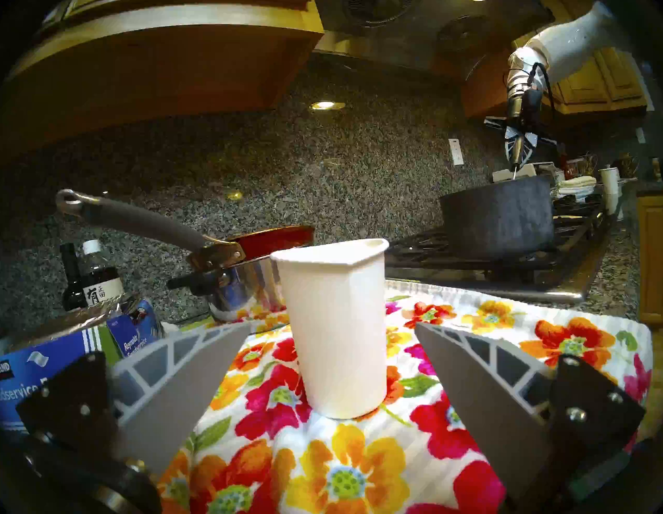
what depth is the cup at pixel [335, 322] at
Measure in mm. I'd say 138 millimeters.
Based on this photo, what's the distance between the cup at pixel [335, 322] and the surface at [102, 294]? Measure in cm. Around 44.4 centimeters, point to point.
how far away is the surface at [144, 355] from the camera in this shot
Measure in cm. It's about 7.2 centimeters away.
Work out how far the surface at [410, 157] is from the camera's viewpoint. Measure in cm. It's roughly 87.6 centimeters from the lens.
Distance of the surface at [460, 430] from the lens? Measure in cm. Roughly 12.3 centimeters from the viewpoint.
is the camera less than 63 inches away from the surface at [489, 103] Yes.
